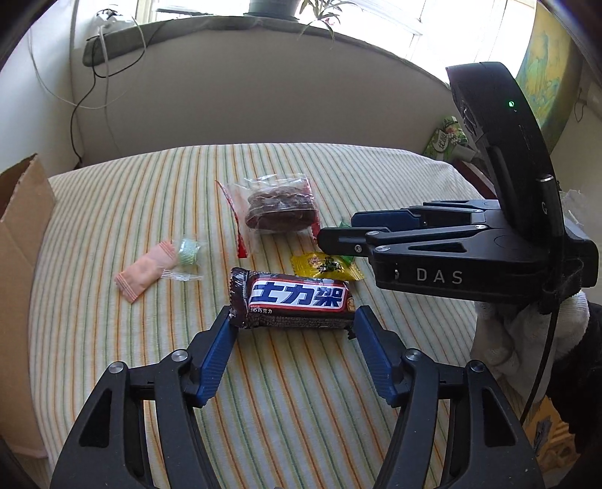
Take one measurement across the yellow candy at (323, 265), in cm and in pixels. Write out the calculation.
True size ≈ 5.0 cm
Opposite edges: (291, 262), (358, 269)
Size in the image = √((358 − 291)² + (269 − 262)²) = 67 px
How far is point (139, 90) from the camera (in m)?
0.334
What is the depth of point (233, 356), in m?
0.114
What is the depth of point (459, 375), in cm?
6.1
